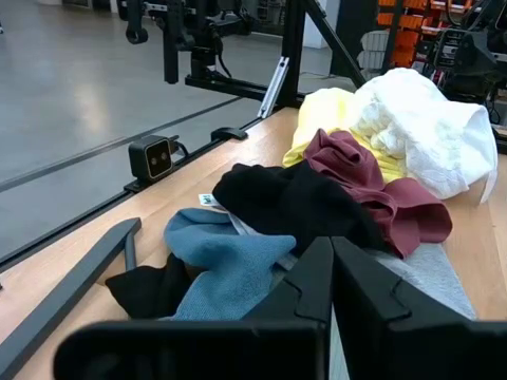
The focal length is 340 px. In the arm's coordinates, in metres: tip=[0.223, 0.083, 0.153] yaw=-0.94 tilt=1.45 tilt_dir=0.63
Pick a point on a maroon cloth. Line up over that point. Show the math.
Maroon cloth: at (410, 214)
Going straight down, the gripper lands: below the picture
Gap right in the picture ≈ 0.123 m
Gap up in the picture ≈ 0.229 m
Picture right, in the arm's axes = (cos(yaw), sin(yaw)) = (cos(-0.94), sin(-0.94)) = (0.590, -0.808)
Picture up, in the arm's axes = (-sin(yaw), cos(yaw)) = (0.808, 0.590)
Move = gap right × picture right + gap up × picture up = 0.123 × (0.590, -0.808) + 0.229 × (0.808, 0.590) = (0.258, 0.036) m
Target = tip + move = (0.223, 0.083) + (0.258, 0.036) = (0.481, 0.119) m
Distance to move = √(0.258² + 0.036²) = 0.260 m
Lined up before moving (within 0.02 m)? 0.260 ≥ 0.02, so no
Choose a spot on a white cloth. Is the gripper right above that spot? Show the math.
White cloth: at (431, 131)
Going straight down, the gripper lands: below the picture
Gap right in the picture ≈ 0.176 m
Gap up in the picture ≈ 0.356 m
Picture right, in the arm's axes = (cos(yaw), sin(yaw)) = (cos(-0.94), sin(-0.94)) = (0.590, -0.808)
Picture up, in the arm's axes = (-sin(yaw), cos(yaw)) = (0.808, 0.590)
Move = gap right × picture right + gap up × picture up = 0.176 × (0.590, -0.808) + 0.356 × (0.808, 0.590) = (0.391, 0.068) m
Target = tip + move = (0.223, 0.083) + (0.391, 0.068) = (0.614, 0.151) m
Distance to move = √(0.391² + 0.068²) = 0.397 m
Lined up (within 0.02 m)? 0.397 ≥ 0.02, so no
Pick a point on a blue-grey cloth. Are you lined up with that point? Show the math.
Blue-grey cloth: at (236, 257)
Going straight down, the gripper lands: below the picture
Gap right in the picture ≈ -0.048 m
Gap up in the picture ≈ 0.118 m
Picture right, in the arm's axes = (cos(yaw), sin(yaw)) = (cos(-0.94), sin(-0.94)) = (0.590, -0.808)
Picture up, in the arm's axes = (-sin(yaw), cos(yaw)) = (0.808, 0.590)
Move = gap right × picture right + gap up × picture up = -0.048 × (0.590, -0.808) + 0.118 × (0.808, 0.590) = (0.067, 0.108) m
Target = tip + move = (0.223, 0.083) + (0.067, 0.108) = (0.290, 0.191) m
Distance to move = √(0.067² + 0.108²) = 0.127 m
Lined up (within 0.02 m)? 0.127 ≥ 0.02, so no
